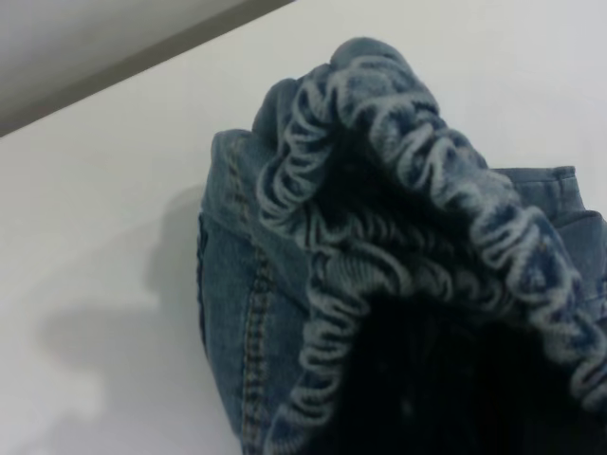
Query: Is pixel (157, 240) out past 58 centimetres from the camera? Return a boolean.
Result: false
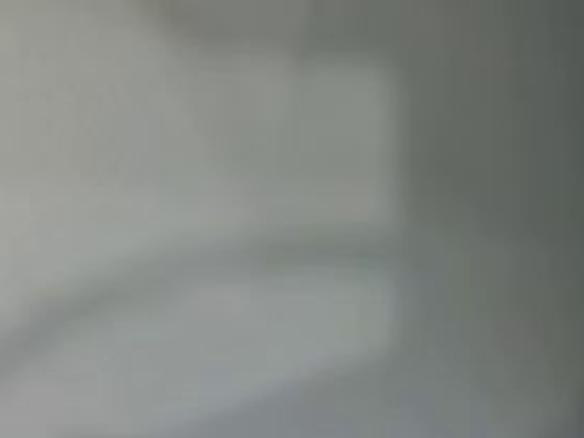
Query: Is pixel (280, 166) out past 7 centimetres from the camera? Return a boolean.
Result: true
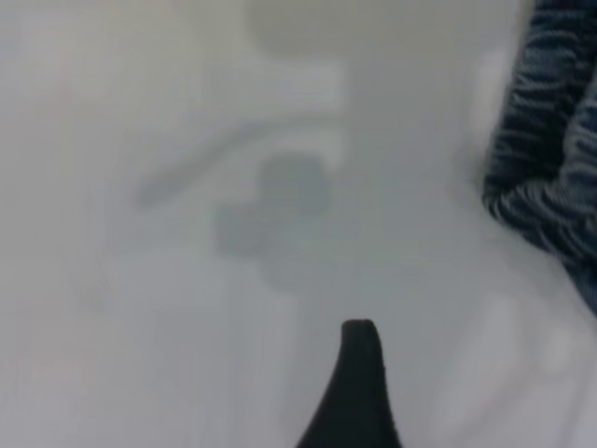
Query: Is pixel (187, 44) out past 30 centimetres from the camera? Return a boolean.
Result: false
